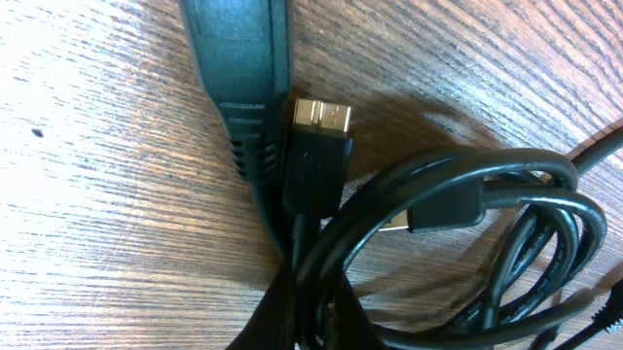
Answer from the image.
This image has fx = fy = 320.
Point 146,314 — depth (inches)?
3.4 in
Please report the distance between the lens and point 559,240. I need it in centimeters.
11.0 cm
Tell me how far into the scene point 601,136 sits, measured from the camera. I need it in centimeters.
11.3 cm
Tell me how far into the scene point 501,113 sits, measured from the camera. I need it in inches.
3.7 in
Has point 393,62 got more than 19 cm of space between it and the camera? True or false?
false
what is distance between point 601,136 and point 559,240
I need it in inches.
1.6 in
